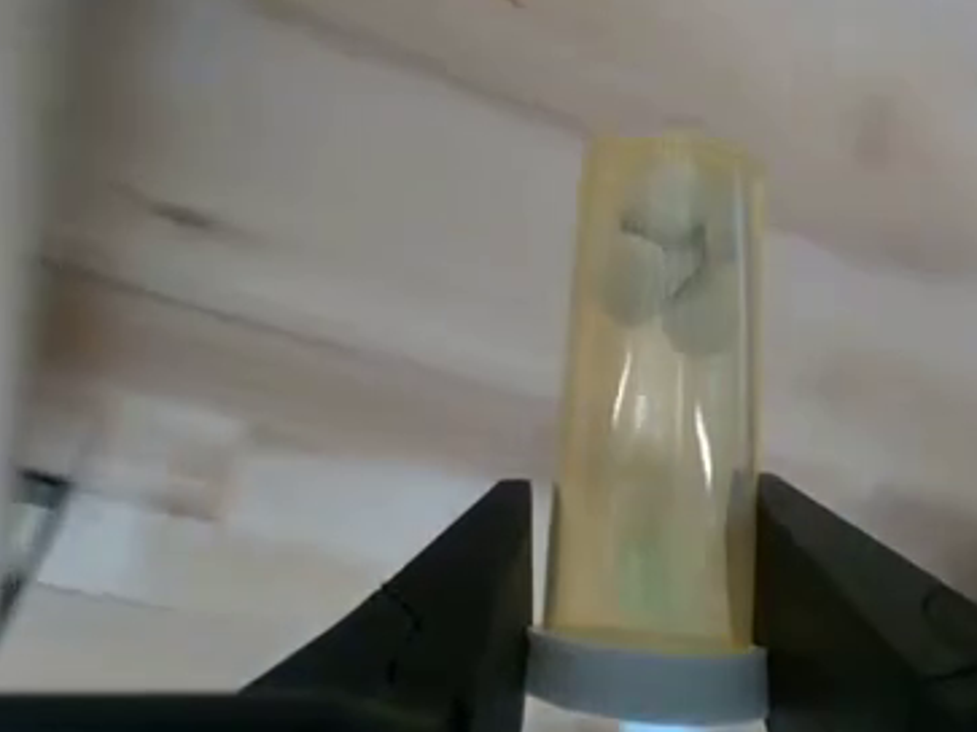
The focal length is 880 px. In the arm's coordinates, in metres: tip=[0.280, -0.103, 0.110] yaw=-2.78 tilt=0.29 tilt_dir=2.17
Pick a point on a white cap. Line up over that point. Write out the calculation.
White cap: pixel (647, 679)
Going straight down, the gripper lands at: (631, 512)
Error right in the image ≈ -0.003 m
Error up in the image ≈ 0.007 m, after correcting for the viewing angle (in raw pixels, the point is below the landing spot)
Image right, in the arm's axes = (cos(yaw), sin(yaw)) = (cos(-2.78), sin(-2.78)) = (-0.935, -0.354)
Image up, in the arm's axes = (-sin(yaw), cos(yaw)) = (0.354, -0.935)
Move = error right × image right + error up × image up = -0.003 × (-0.935, -0.354) + 0.007 × (0.354, -0.935) = (0.005, -0.005) m
Target = tip + move = (0.280, -0.103) + (0.005, -0.005) = (0.285, -0.108) m
Distance to move = √(0.005² + (-0.005)²) = 0.007 m
Lined up before moving (within 0.02 m)? 0.007 < 0.02, so yes
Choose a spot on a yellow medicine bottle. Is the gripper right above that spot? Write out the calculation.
Yellow medicine bottle: pixel (655, 364)
Going straight down, the gripper lands at: (631, 512)
Error right in the image ≈ 0.001 m
Error up in the image ≈ 0.024 m
Image right, in the arm's axes = (cos(yaw), sin(yaw)) = (cos(-2.78), sin(-2.78)) = (-0.935, -0.354)
Image up, in the arm's axes = (-sin(yaw), cos(yaw)) = (0.354, -0.935)
Move = error right × image right + error up × image up = 0.001 × (-0.935, -0.354) + 0.024 × (0.354, -0.935) = (0.008, -0.023) m
Target = tip + move = (0.280, -0.103) + (0.008, -0.023) = (0.288, -0.126) m
Distance to move = √(0.008² + (-0.023)²) = 0.024 m
Lined up (within 0.02 m)? 0.024 ≥ 0.02, so no
